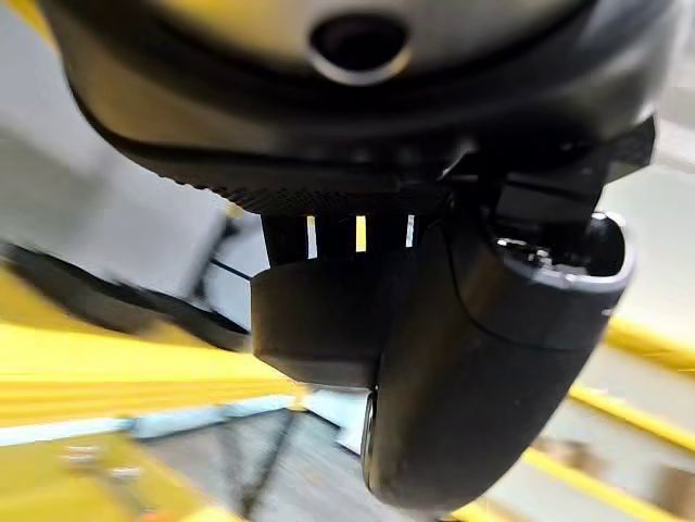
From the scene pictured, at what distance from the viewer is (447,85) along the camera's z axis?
0.161 ft

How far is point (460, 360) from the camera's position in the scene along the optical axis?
0.063 m

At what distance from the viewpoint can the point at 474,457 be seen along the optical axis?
0.230 ft

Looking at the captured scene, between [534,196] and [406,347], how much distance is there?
0.129 feet

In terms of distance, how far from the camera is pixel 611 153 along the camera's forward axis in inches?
2.10

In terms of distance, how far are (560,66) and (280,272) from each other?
0.083 meters

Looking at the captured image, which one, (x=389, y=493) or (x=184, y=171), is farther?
(x=389, y=493)

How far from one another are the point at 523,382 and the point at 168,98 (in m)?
0.076

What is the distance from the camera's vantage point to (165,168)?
0.061 meters

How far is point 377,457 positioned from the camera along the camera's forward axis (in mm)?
85

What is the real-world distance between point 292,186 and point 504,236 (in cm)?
4.2

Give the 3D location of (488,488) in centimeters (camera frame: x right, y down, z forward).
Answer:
(2.9, 4.9, 7.5)

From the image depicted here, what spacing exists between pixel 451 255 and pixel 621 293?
2.9 centimetres

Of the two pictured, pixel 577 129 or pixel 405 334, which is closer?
pixel 577 129

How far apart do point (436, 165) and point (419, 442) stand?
58 mm

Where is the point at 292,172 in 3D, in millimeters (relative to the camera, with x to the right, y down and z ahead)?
(-13, -19, 61)

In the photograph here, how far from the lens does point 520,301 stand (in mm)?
55

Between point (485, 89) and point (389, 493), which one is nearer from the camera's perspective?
point (485, 89)

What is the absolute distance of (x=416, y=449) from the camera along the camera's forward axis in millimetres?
74

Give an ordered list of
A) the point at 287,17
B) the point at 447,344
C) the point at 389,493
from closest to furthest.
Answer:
the point at 287,17, the point at 447,344, the point at 389,493

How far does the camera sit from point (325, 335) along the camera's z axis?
92mm

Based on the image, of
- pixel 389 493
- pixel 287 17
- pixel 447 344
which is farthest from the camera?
pixel 389 493

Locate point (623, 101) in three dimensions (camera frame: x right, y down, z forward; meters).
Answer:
(0.039, -0.026, 0.048)
